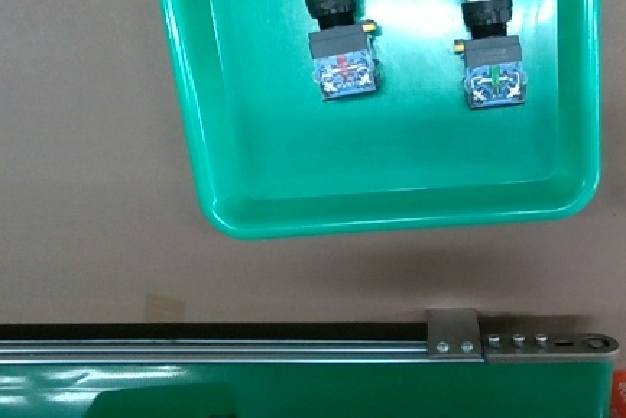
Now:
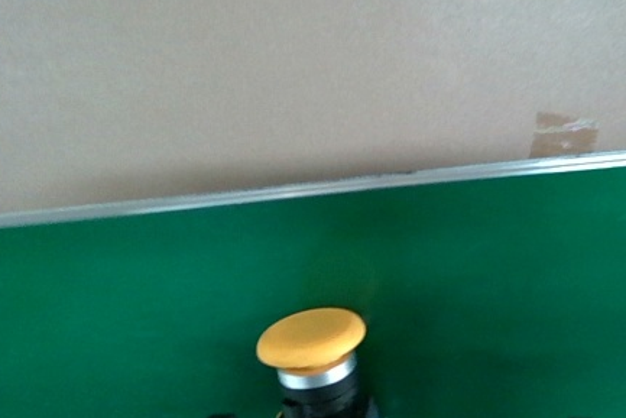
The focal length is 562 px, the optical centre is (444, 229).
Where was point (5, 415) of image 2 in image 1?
out of view
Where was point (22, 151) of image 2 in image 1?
out of view
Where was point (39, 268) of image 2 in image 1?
out of view
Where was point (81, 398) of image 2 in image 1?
out of view
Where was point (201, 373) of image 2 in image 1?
out of view
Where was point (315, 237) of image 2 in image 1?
out of view
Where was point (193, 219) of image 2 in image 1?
out of view
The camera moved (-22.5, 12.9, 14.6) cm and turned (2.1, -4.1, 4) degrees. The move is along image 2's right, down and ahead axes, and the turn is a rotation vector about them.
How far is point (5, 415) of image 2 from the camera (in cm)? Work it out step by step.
Match in image 1: out of view, so can't triangulate
Depth by eye ≈ 23.6 cm
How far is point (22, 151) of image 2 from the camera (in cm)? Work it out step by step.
Match in image 1: out of view, so can't triangulate
Depth by eye ≈ 28.4 cm
